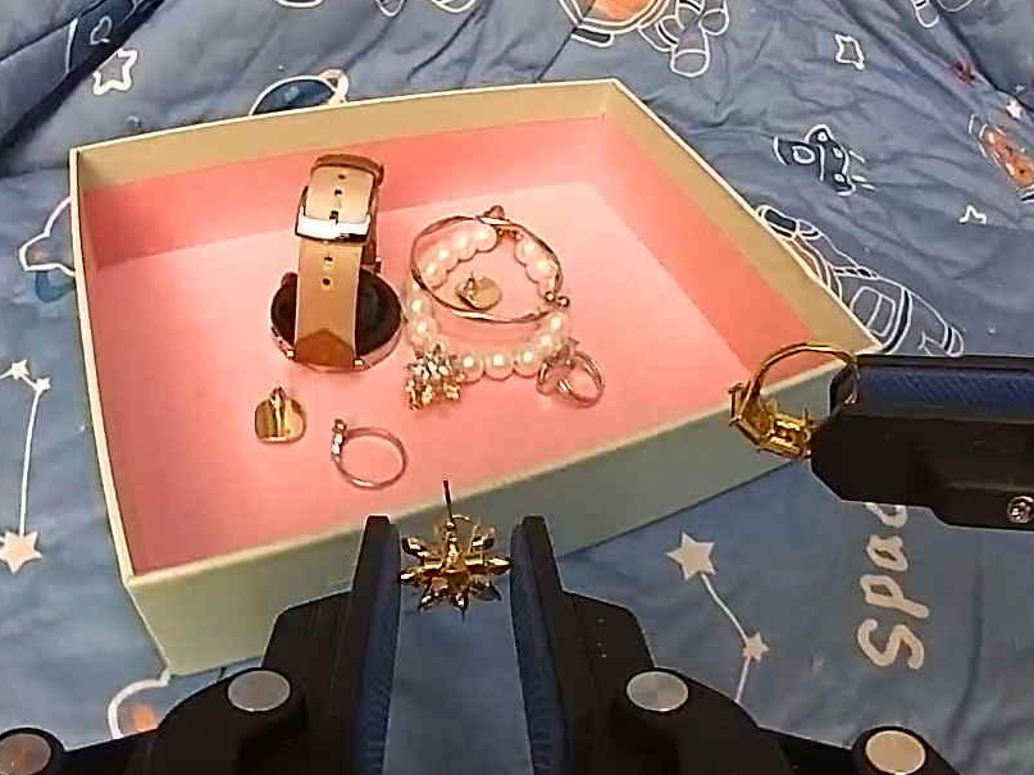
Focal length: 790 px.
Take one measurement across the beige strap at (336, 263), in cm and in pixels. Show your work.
Real span: about 5.9 cm
Endpoints: (332, 368), (341, 153)
Span in pixels = sqrt((341 - 332)^2 + (368 - 153)^2) = 215 px
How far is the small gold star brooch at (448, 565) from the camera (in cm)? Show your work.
Real span: about 1.5 cm
Endpoints: (419, 595), (487, 527)
Span in pixels = sqrt((487 - 419)^2 + (595 - 527)^2) = 96 px
Depth = focal length * real span / span in pixels = 790 * 1.5 / 96 = 12.3 cm
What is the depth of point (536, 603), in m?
0.097
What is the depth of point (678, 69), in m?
0.357
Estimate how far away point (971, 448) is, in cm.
10.3
